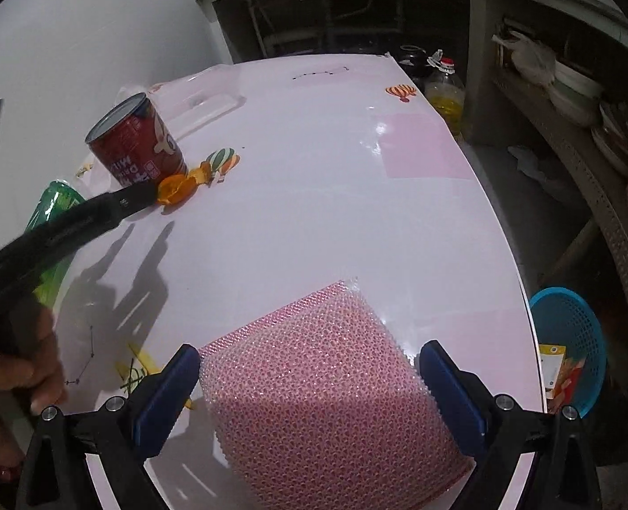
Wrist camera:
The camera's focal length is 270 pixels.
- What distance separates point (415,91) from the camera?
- 27.1 centimetres
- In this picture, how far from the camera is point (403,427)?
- 9.0 centimetres
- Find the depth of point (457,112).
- 82.8 centimetres
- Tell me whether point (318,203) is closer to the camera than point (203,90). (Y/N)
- Y
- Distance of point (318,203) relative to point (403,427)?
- 14.5 centimetres
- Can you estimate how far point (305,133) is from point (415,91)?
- 15.8 centimetres
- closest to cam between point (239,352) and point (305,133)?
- Point (239,352)
